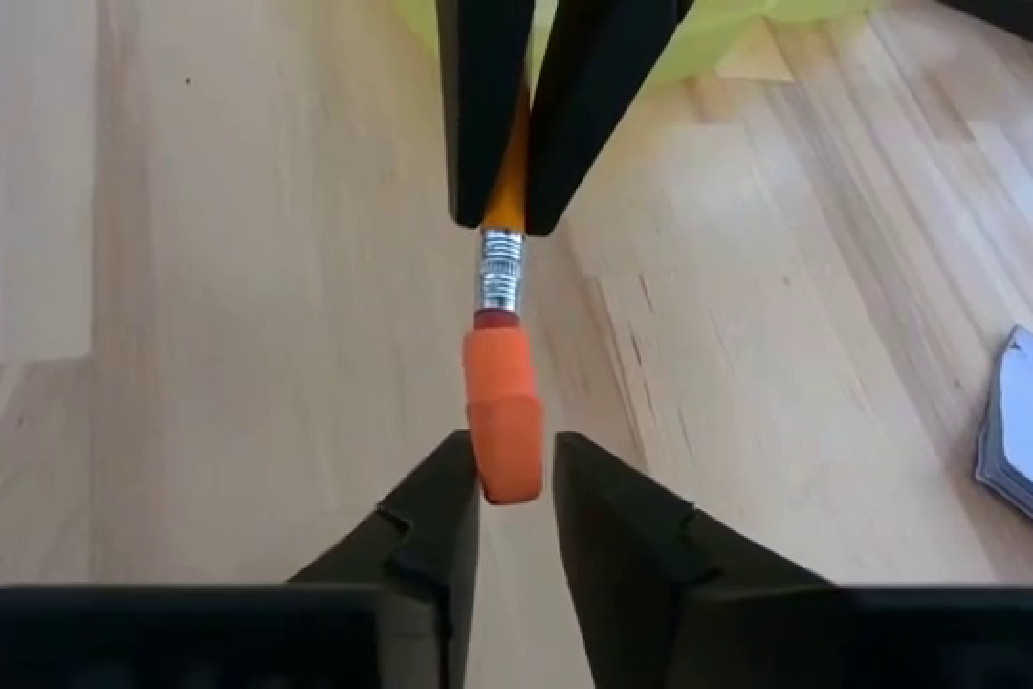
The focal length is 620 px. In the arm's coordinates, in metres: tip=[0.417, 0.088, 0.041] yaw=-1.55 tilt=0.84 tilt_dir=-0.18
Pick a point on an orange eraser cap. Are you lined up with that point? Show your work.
Orange eraser cap: at (502, 410)
Going straight down, the gripper lands at: (522, 452)
Offset right in the image ≈ -0.010 m
Offset up in the image ≈ -0.001 m
Image right, in the arm's axes = (cos(yaw), sin(yaw)) = (cos(-1.55), sin(-1.55)) = (0.021, -1.000)
Image up, in the arm's axes = (-sin(yaw), cos(yaw)) = (1.000, 0.021)
Move = offset right × image right + offset up × image up = -0.010 × (0.021, -1.000) + (-0.001) × (1.000, 0.021) = (-0.001, 0.010) m
New position = tip + move = (0.417, 0.088) + (-0.001, 0.010) = (0.416, 0.098) m
Distance to move = √((-0.001)² + 0.010²) = 0.010 m
Lined up (within 0.02 m)? 0.010 < 0.02, so yes
